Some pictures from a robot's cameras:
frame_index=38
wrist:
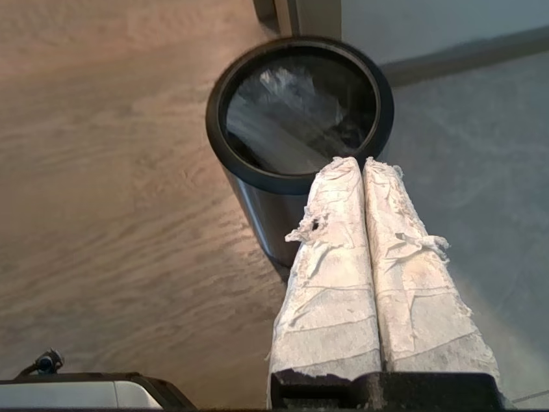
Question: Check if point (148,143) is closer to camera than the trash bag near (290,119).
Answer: No

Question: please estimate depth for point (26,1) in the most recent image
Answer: 109.9 centimeters

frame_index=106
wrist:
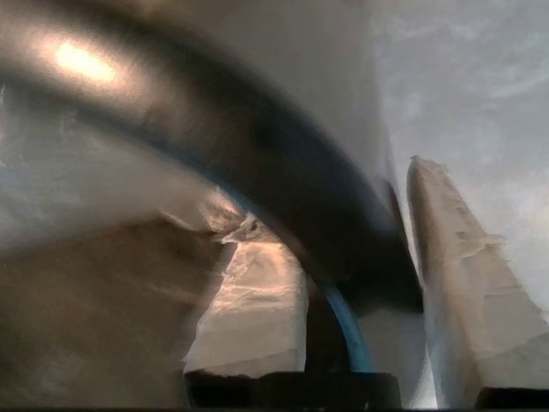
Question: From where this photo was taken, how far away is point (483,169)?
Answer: 43.8 centimeters

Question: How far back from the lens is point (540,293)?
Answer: 53.3 centimeters

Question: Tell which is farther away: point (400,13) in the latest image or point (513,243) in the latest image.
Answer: Point (513,243) in the latest image

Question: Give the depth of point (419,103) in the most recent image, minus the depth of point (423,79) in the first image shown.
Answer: -43.9 centimeters

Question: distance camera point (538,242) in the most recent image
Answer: 48.7 centimeters

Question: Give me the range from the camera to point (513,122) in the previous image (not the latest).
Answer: 78.0 centimeters

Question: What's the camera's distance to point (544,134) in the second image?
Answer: 41.0 centimeters

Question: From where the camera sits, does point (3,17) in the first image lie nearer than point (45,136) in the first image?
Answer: No

